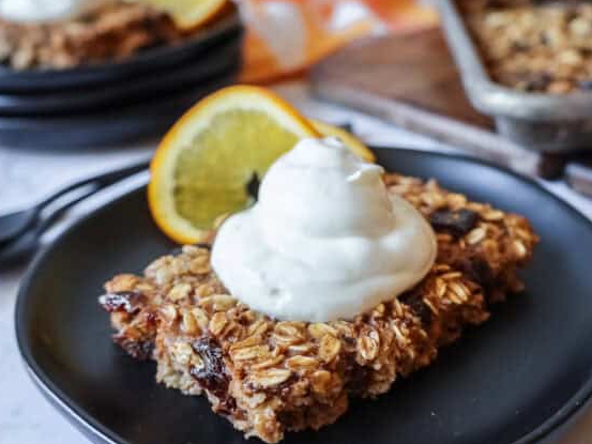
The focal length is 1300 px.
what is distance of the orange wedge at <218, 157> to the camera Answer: ~18.8in
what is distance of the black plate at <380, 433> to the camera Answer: ~15.1in
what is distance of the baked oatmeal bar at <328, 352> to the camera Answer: ~15.0in
